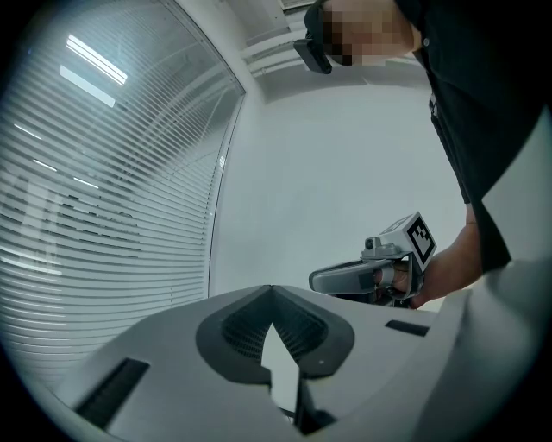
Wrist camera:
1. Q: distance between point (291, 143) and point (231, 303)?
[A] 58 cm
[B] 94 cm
[B]
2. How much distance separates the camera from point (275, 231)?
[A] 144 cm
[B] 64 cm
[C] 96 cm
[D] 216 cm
[B]
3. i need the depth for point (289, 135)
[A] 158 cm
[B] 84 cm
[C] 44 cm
[B]
